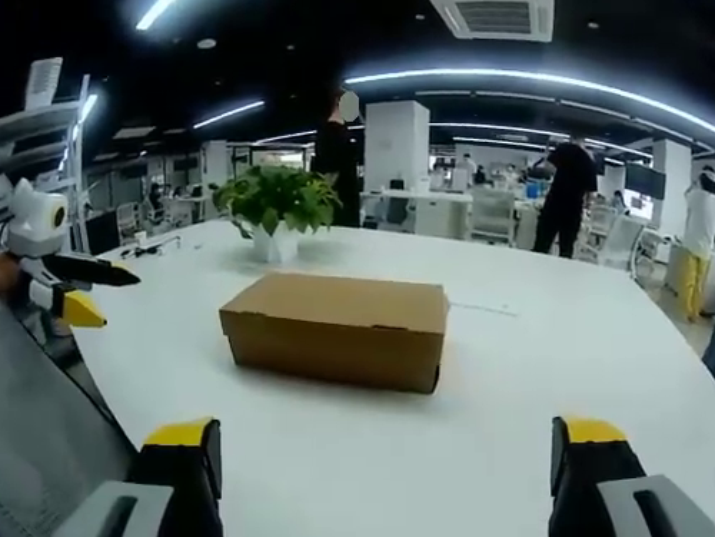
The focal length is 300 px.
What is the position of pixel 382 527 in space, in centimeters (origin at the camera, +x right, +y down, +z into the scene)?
(1.5, 21.2, 17.9)

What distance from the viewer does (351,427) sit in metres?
0.299

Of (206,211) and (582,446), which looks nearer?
(582,446)

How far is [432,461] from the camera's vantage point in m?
0.246

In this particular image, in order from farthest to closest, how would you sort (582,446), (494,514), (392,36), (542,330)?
1. (392,36)
2. (542,330)
3. (494,514)
4. (582,446)

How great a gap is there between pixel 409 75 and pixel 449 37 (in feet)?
3.986

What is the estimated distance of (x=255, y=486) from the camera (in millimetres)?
218

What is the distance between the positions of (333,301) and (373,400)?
14.1 centimetres

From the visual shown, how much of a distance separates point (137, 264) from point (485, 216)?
121.83 inches

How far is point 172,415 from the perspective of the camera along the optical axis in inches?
11.62

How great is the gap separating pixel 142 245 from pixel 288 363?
129.5 centimetres

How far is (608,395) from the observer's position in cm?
28.3

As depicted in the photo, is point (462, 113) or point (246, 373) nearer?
point (246, 373)

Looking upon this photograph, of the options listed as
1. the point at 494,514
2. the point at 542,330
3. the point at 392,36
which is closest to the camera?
the point at 494,514

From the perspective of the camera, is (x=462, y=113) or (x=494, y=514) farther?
(x=462, y=113)

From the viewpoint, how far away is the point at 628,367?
32.7cm

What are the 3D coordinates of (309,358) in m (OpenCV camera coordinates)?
(-0.063, 0.116, 0.375)

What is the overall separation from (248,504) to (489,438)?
0.255 m

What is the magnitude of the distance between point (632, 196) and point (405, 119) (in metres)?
4.210

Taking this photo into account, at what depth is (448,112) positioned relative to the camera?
5.402m

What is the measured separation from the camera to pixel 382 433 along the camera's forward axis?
28.9cm

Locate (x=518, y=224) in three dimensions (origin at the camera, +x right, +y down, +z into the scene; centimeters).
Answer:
(165.5, -48.8, 279.4)

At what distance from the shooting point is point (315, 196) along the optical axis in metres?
0.837
